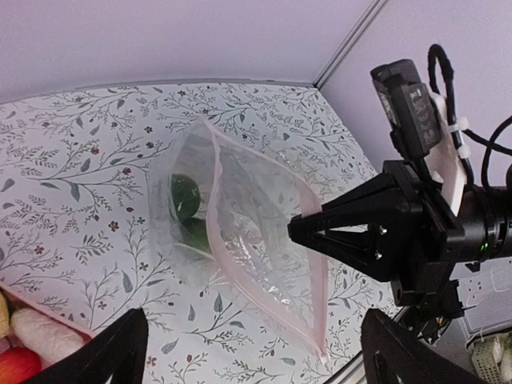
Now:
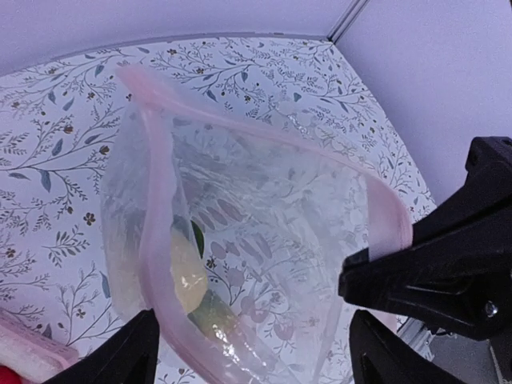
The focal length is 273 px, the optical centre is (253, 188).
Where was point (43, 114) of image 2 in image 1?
[72, 135]
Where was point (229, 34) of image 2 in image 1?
[228, 80]
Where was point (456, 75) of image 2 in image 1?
hidden
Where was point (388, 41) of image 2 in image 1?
[366, 87]
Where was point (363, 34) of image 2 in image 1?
[344, 81]
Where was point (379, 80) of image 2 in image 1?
[358, 122]
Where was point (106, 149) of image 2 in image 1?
[129, 170]
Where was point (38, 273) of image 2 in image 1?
[65, 268]
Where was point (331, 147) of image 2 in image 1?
[314, 179]
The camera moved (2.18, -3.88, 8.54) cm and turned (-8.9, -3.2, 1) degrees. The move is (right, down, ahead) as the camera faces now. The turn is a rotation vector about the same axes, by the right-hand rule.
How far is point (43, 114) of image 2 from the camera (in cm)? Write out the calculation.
In image 1: (72, 135)
Lens distortion: too large to triangulate
Depth by eye ≈ 33.9 cm
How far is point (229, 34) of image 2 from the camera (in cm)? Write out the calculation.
In image 1: (228, 80)
Lens distortion: too large to triangulate
Depth by eye ≈ 56.4 cm
